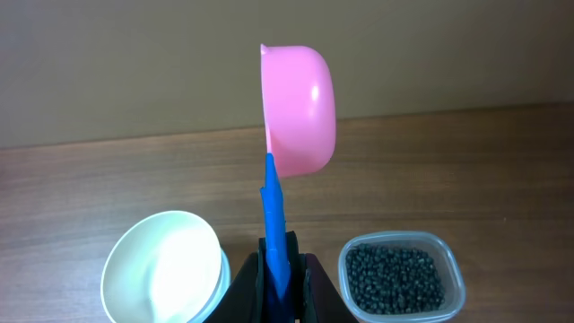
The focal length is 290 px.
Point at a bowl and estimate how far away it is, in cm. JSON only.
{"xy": [407, 239], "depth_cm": 43.2}
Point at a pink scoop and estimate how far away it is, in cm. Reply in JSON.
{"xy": [288, 103], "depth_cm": 11.3}
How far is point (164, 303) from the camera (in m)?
0.435
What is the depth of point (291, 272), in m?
0.081
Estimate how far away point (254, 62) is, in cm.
52.3
